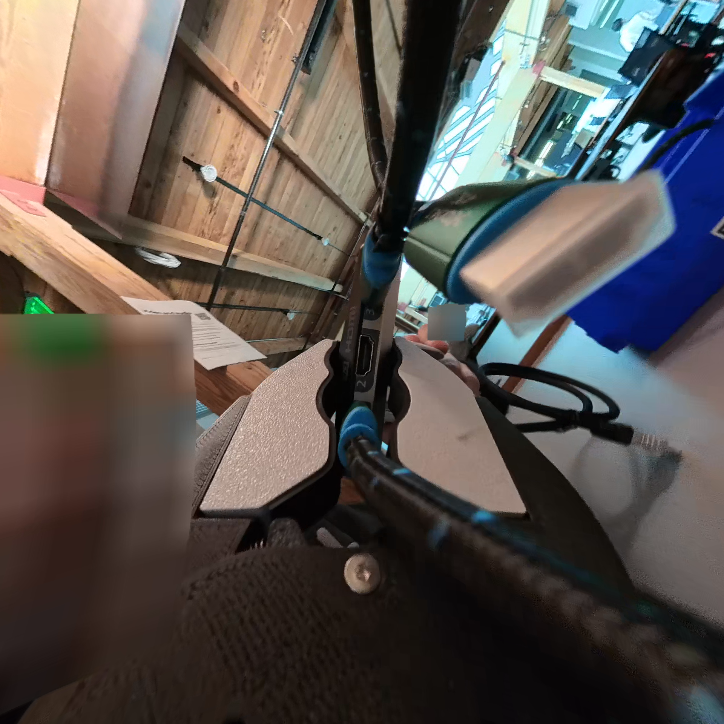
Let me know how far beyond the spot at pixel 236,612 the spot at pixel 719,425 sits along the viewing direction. about 16.9 cm
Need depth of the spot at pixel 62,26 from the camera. about 121.8 cm
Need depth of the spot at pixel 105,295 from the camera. about 109.5 cm
